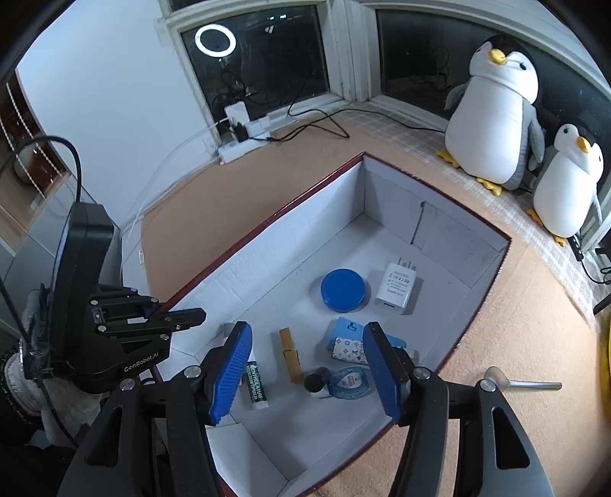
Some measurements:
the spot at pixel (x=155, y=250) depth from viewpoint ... 0.369 metres
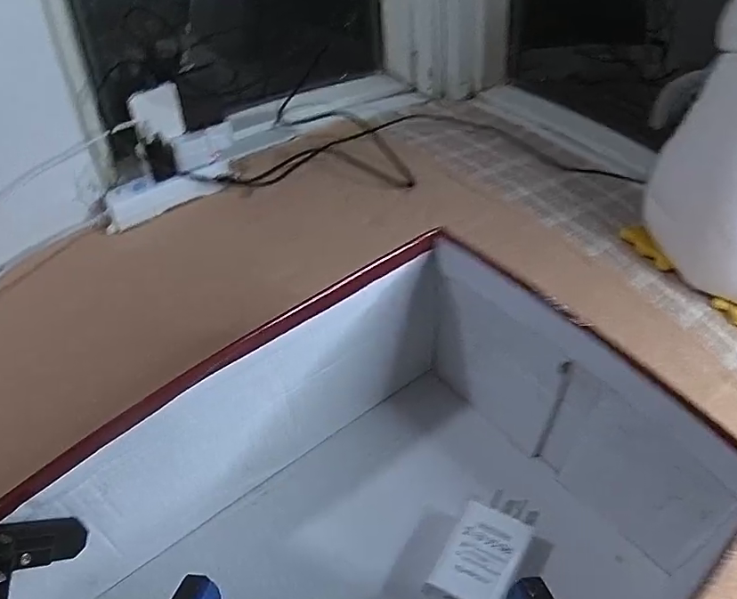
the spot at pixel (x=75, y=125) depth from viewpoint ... 0.457 metres
